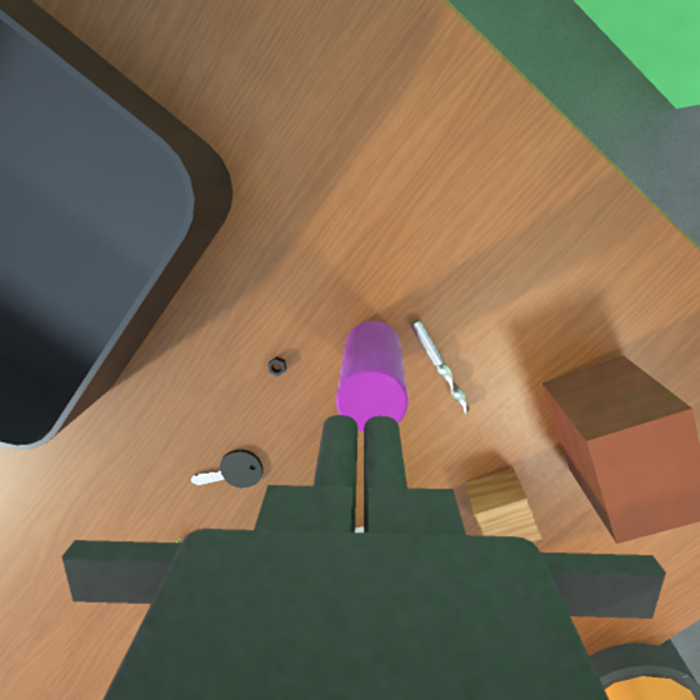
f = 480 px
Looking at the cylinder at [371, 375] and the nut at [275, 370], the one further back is the nut.
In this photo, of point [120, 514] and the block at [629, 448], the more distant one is point [120, 514].
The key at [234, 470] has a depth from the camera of 30.9 cm.
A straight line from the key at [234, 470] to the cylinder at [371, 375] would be 14.9 cm long.
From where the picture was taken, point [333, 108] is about 23.3 cm away.
